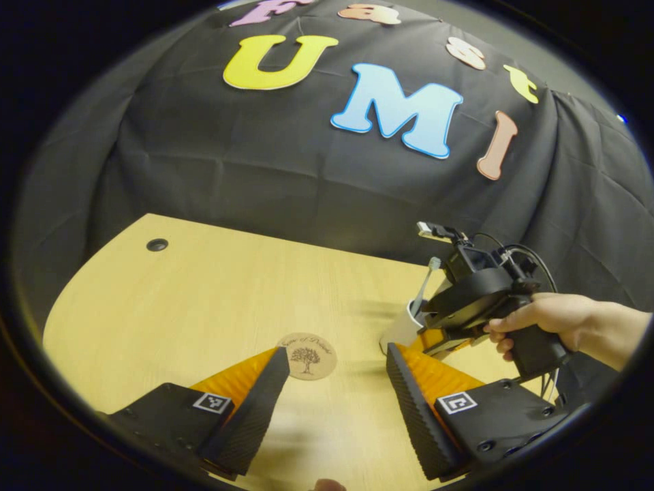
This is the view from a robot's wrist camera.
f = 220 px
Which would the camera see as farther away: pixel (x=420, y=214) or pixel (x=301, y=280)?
pixel (x=420, y=214)

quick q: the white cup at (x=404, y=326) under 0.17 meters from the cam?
no

